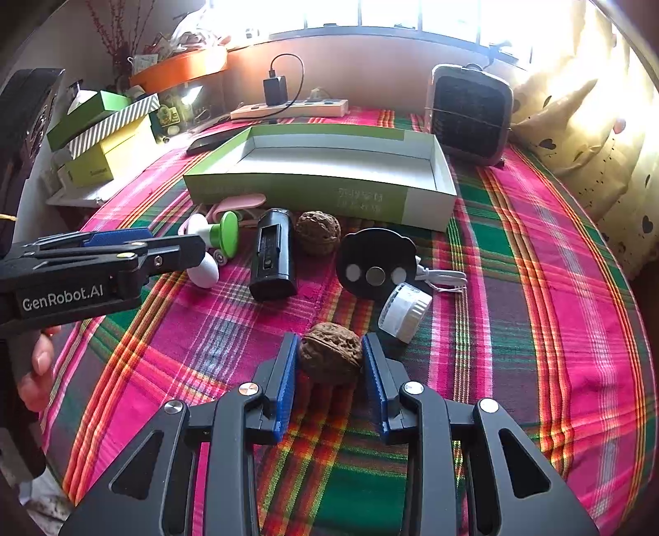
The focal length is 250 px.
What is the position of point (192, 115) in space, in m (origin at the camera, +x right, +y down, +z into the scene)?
(-0.349, -0.415, 0.488)

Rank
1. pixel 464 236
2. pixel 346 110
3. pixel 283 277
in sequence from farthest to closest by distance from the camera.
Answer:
pixel 346 110 → pixel 464 236 → pixel 283 277

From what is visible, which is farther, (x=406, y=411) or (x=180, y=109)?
(x=180, y=109)

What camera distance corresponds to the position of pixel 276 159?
0.28m

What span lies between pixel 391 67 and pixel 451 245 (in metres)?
0.52

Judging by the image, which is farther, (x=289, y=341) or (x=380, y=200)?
(x=380, y=200)

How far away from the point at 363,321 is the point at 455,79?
30.9 cm

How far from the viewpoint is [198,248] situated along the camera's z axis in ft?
0.42

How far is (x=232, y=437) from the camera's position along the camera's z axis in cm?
5.3

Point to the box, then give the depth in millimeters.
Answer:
(288, 191), 189 millimeters

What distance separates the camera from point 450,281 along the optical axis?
14.5 centimetres

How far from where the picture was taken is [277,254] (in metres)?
0.15

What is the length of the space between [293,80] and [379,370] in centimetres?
69.1

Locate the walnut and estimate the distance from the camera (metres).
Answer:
(330,358), 0.103 metres

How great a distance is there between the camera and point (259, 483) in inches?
3.26

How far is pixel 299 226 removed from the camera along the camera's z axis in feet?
0.54

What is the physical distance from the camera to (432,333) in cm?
13.1

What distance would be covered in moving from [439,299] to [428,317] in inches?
0.62

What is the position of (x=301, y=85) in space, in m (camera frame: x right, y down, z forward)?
(-0.067, -0.484, 0.507)
